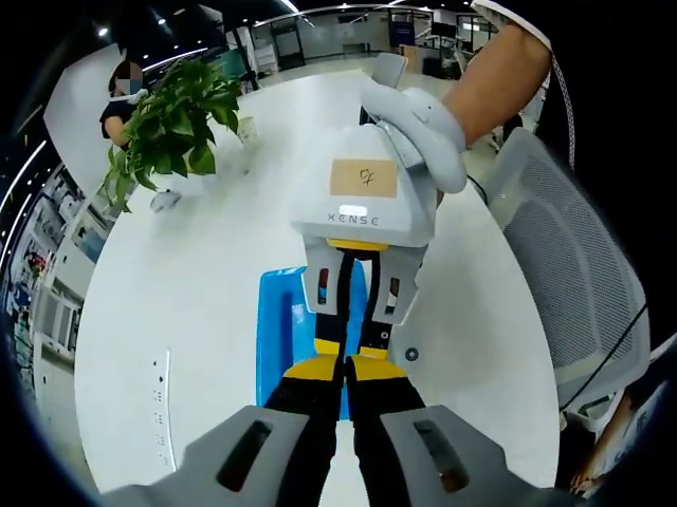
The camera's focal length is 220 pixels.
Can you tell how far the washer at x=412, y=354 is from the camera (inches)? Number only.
9.2
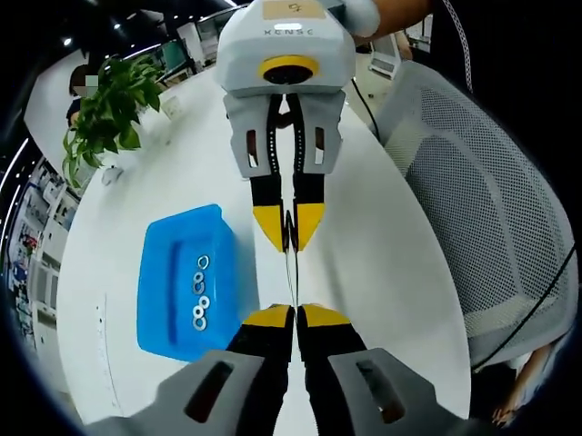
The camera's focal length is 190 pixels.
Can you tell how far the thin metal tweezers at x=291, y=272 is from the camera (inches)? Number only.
8.1
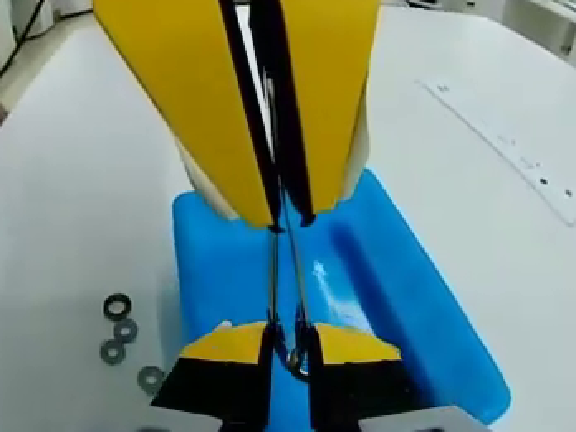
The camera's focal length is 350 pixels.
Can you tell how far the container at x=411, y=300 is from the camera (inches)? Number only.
7.0
